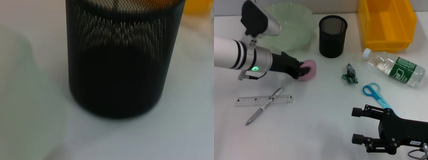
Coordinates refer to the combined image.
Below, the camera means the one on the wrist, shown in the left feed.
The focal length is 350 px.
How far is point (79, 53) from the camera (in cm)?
23.3
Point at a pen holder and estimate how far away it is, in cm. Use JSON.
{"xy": [121, 32], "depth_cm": 20.7}
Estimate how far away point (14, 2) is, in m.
0.360
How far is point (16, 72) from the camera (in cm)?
24.3
